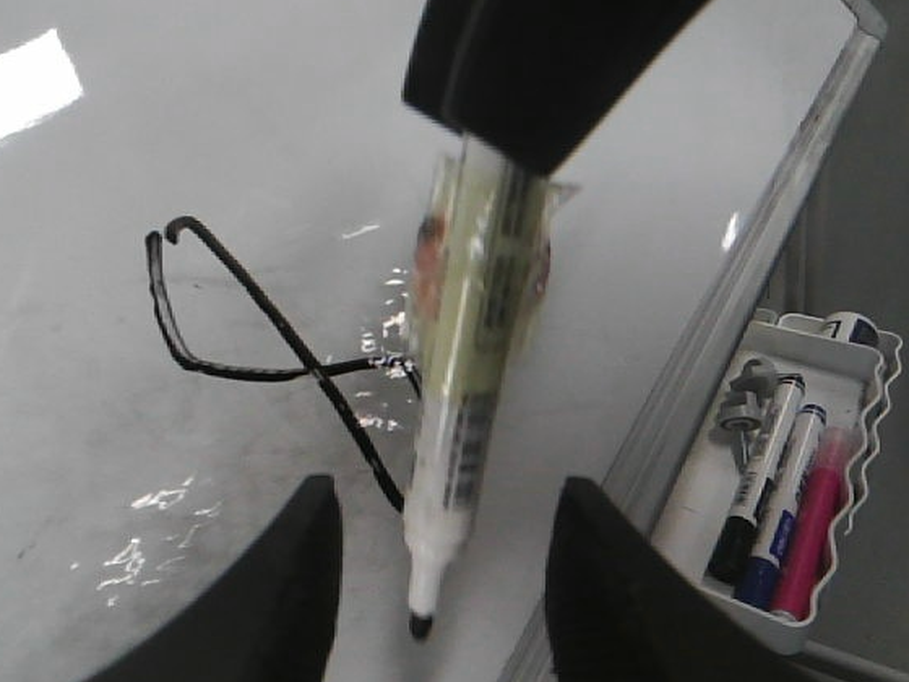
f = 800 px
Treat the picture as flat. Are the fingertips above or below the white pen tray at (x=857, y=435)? below
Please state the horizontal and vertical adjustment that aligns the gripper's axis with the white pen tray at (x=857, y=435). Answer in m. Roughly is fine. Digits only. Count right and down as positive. 0.23, 0.15
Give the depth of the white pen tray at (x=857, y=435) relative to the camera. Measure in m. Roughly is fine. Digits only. 0.45
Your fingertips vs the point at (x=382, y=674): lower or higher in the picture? higher
